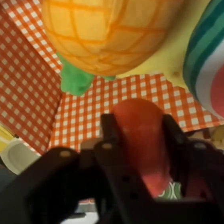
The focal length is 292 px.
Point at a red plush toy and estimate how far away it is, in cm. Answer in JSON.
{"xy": [140, 124], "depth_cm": 15.3}
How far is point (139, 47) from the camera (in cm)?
17.7
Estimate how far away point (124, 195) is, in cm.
8.9
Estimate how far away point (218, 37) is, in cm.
15.4
